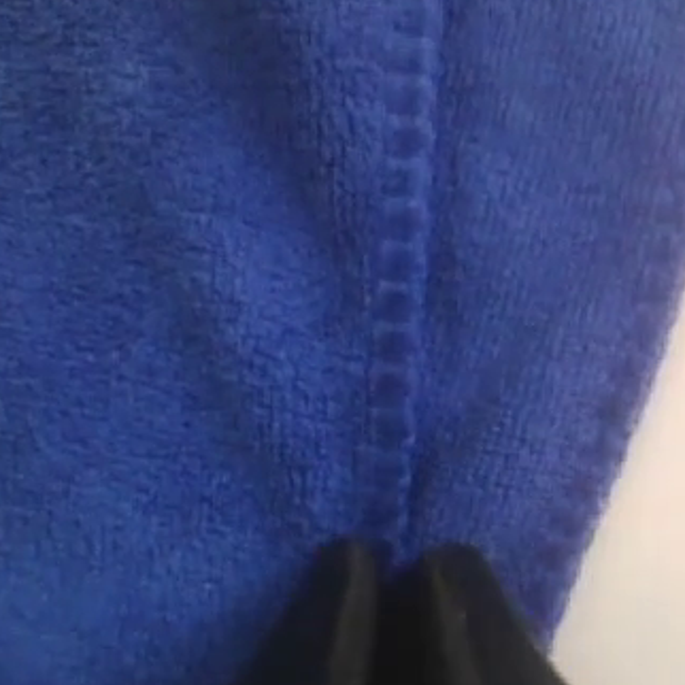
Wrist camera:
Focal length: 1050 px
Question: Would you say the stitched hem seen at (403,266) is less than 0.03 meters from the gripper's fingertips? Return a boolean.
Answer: False

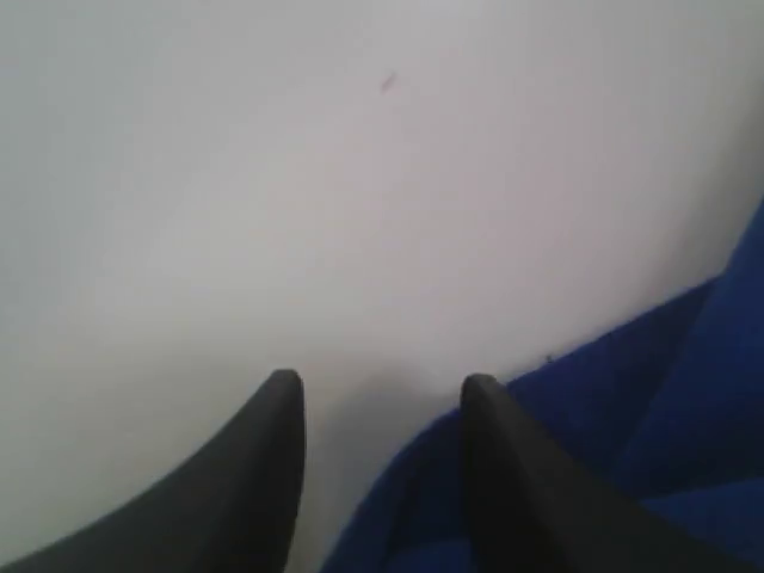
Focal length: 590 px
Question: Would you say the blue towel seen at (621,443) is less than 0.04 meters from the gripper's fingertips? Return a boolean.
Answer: False

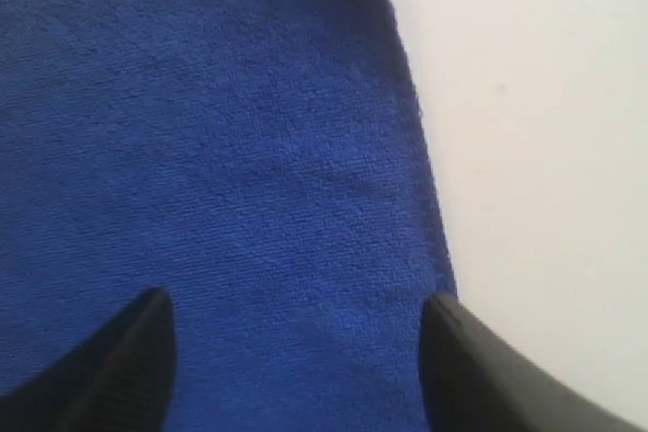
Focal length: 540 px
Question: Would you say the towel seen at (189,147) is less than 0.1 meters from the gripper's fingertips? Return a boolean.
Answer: True

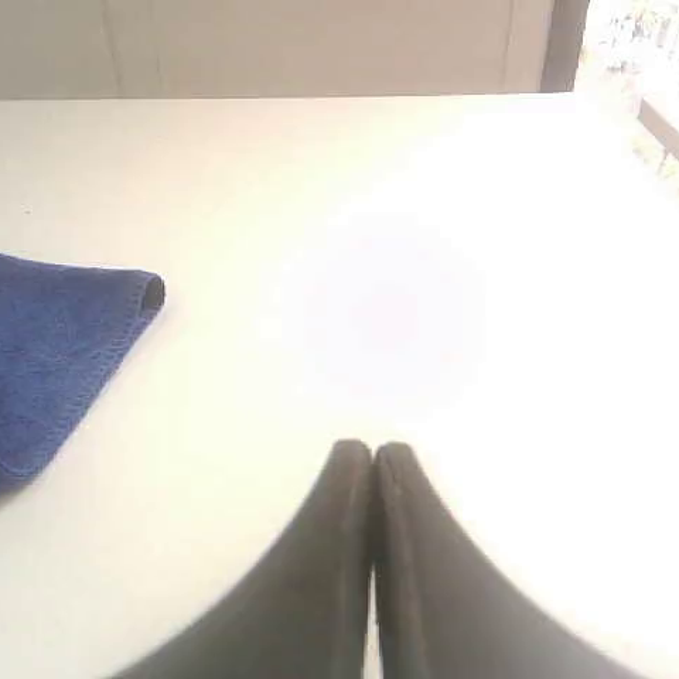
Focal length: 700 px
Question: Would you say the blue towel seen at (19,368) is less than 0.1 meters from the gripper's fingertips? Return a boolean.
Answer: False

